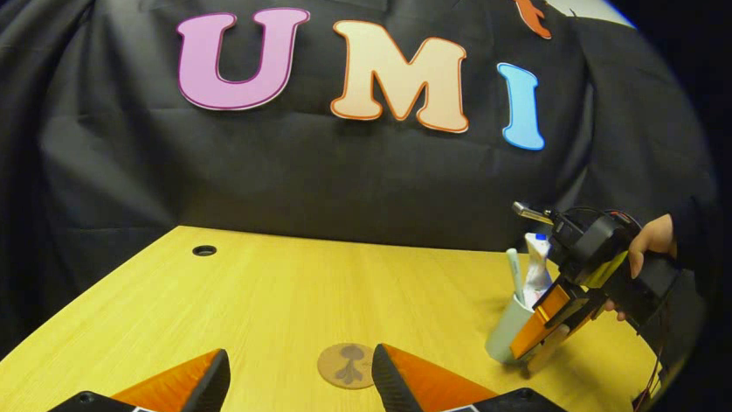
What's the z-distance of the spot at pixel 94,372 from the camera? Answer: 5.4 in
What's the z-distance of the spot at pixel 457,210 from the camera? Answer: 28.7 in
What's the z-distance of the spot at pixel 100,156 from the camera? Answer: 17.5 in
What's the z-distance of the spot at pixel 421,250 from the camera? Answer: 27.7 in
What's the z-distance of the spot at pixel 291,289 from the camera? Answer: 17.1 in
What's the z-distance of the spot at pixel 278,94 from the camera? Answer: 21.4 in
